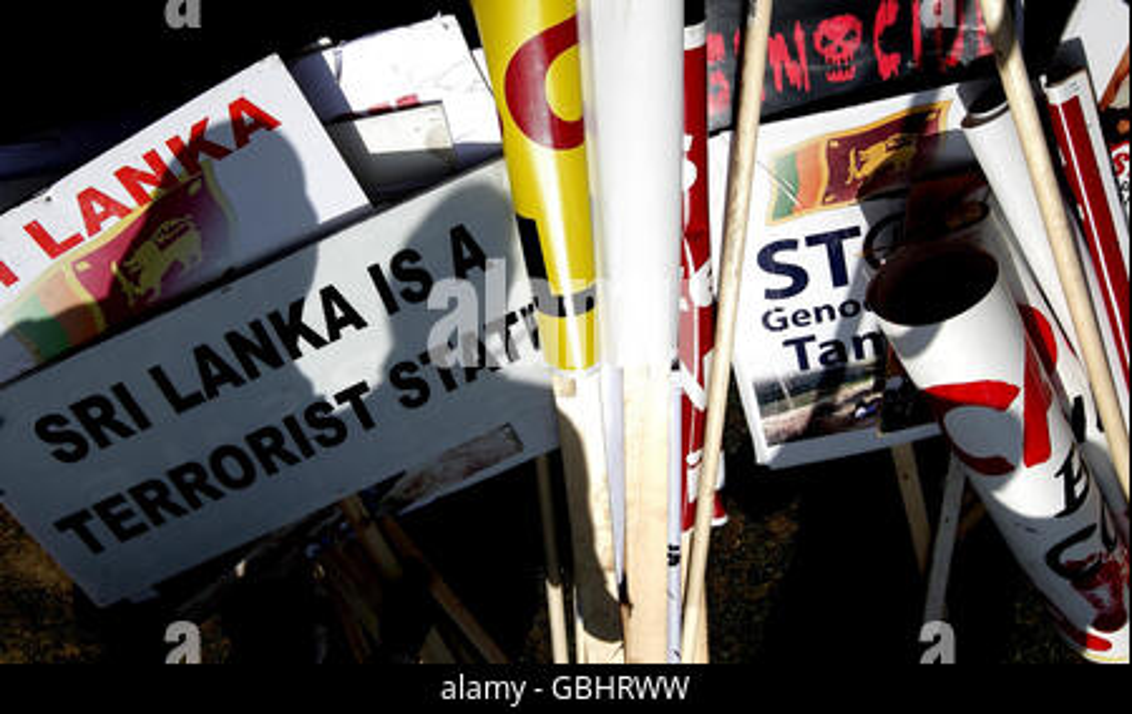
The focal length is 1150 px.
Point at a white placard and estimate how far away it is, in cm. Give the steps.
Position in the image: (826, 267)
Edges: (786, 463), (856, 106)
Size in the image = sqrt((856 - 786)^2 + (463 - 106)^2) = 364 px
Actual size ≈ 55.3 cm
Distance = focal length * actual size / size in the image = 1150 * 55.3 / 364 = 174.7 cm
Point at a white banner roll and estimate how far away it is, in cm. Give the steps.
Position in the image: (1015, 194)
Edges: (979, 96), (1077, 350)
Size in the image = sqrt((1077 - 979)^2 + (350 - 96)^2) = 272 px
Actual size ≈ 35.3 cm
Distance = focal length * actual size / size in the image = 1150 * 35.3 / 272 = 149.2 cm
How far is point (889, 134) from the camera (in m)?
1.616
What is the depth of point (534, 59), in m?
1.276
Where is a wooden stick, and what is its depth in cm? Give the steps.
Position in the image: (647, 514)
Edges: (645, 662), (647, 368)
Size in the image = sqrt((647 - 645)^2 + (662 - 368)^2) = 294 px
Actual size ≈ 40.7 cm
Distance = focal length * actual size / size in the image = 1150 * 40.7 / 294 = 159.2 cm
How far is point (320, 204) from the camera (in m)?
1.500
